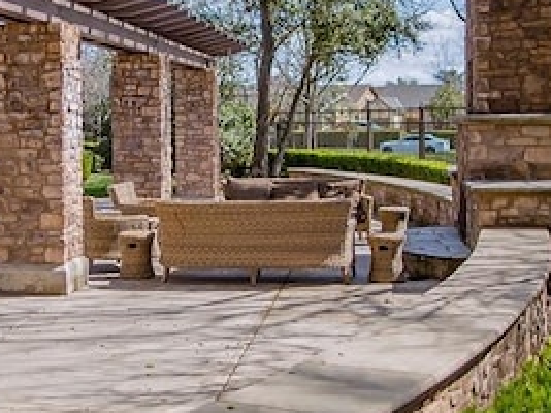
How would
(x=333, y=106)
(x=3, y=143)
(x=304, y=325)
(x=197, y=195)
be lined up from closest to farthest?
(x=304, y=325), (x=3, y=143), (x=197, y=195), (x=333, y=106)

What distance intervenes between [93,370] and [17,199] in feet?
10.9

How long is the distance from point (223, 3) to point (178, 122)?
15.5ft

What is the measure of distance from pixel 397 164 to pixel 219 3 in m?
5.65

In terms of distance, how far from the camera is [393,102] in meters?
74.7

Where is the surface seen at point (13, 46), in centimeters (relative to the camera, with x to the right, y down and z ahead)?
(-243, -148, 928)

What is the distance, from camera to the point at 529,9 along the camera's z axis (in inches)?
381

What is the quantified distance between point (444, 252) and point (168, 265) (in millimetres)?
2583

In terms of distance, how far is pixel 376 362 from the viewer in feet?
12.4

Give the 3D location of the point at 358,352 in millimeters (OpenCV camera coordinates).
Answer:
(306, 546, 3975)

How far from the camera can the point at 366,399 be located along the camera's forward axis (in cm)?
324

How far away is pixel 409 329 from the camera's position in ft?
14.6

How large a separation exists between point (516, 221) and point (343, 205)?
5.00ft

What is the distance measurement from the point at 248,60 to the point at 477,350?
22.0 metres

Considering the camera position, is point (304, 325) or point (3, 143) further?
point (3, 143)

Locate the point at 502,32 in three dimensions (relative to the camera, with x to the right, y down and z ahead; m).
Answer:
(2.11, -1.63, 9.74)

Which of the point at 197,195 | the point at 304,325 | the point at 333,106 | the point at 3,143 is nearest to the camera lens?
the point at 304,325

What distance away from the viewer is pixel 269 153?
23.2 m

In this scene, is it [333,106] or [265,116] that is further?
[333,106]

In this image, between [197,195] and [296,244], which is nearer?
[296,244]

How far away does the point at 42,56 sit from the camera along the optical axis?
30.3ft

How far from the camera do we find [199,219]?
9647mm

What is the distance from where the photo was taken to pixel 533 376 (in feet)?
11.4
